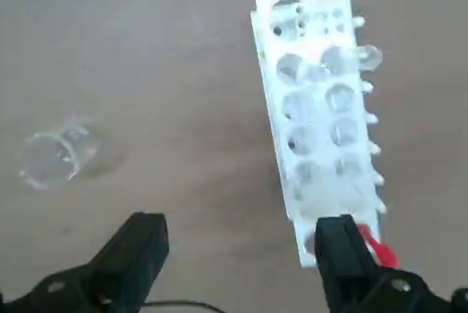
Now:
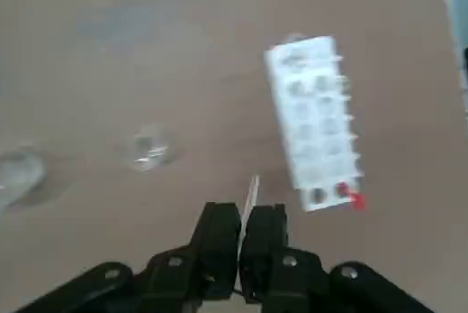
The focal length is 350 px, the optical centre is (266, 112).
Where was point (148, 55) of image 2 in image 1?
[69, 10]
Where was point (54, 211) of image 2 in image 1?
out of view
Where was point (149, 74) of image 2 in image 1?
[70, 40]
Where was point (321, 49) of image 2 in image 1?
[334, 2]
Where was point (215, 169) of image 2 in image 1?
[168, 185]
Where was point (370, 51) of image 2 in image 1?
[404, 22]
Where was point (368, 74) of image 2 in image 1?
[399, 55]
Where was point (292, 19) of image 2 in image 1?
out of view
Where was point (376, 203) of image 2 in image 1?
[400, 241]
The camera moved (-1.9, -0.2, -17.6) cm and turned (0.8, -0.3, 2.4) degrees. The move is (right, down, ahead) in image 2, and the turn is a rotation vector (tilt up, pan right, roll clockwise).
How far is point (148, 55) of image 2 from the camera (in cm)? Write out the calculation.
In image 1: (69, 10)
Lens distortion: small
With the camera's turn undone = (69, 10) rotated by (-0.8, 0.3, -2.4) degrees = (68, 24)
Shift in x = 68 - 148 = -80 px
Pixels from centre = 68 - 266 = -198 px
Depth = (focal length * move right - pixels from centre * move ahead) / shift = (350 * (-1.9) - (-198) * (-17.6)) / (-80) = (-665 - 3484.8) / (-80) = -4149.8 / (-80) = 51.9 cm
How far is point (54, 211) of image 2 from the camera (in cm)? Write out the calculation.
In image 1: out of view, so can't triangulate
Depth ~ 52.6 cm
